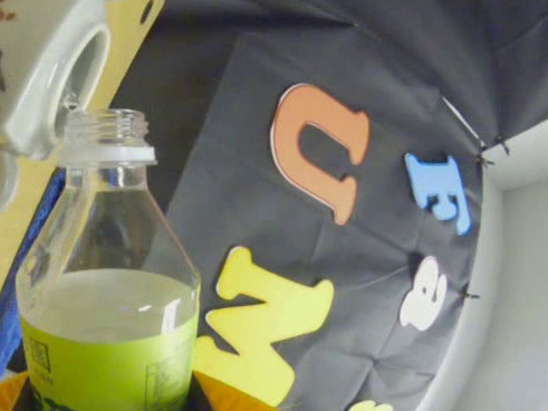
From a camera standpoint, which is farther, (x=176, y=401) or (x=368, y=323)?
(x=368, y=323)

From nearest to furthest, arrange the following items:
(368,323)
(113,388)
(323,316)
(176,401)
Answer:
(113,388) → (176,401) → (323,316) → (368,323)

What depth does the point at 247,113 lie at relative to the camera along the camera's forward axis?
800 millimetres

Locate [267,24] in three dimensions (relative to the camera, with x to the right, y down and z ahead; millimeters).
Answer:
(34, -559, 891)

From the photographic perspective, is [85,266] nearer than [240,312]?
Yes

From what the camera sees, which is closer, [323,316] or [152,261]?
[152,261]

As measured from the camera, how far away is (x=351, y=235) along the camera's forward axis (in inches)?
36.77

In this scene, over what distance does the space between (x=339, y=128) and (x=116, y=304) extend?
37.06 inches

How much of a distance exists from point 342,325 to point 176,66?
81.1cm

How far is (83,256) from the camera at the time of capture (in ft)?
0.306

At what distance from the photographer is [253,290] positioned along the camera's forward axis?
0.749 metres

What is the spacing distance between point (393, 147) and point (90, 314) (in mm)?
1133

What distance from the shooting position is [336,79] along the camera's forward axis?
988mm

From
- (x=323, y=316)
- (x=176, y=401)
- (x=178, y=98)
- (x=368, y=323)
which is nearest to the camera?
(x=176, y=401)

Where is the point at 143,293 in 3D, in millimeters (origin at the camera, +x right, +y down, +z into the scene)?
(-37, 29, 96)

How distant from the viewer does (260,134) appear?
31.92 inches

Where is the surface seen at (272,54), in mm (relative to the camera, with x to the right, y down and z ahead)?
(32, -441, 878)

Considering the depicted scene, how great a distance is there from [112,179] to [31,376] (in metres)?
0.084

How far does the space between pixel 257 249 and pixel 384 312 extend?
0.506 meters

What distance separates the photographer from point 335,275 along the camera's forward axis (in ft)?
2.912

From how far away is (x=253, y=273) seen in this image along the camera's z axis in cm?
75.4

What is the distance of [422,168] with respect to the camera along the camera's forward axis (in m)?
1.187

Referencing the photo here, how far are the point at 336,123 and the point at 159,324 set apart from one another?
0.935 meters
